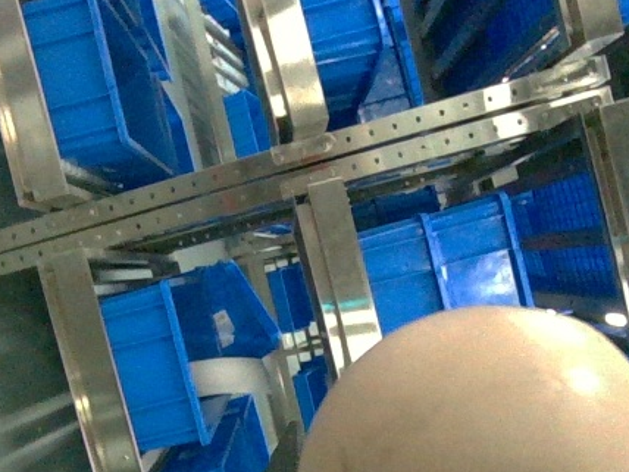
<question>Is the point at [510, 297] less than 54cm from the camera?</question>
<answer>nope</answer>
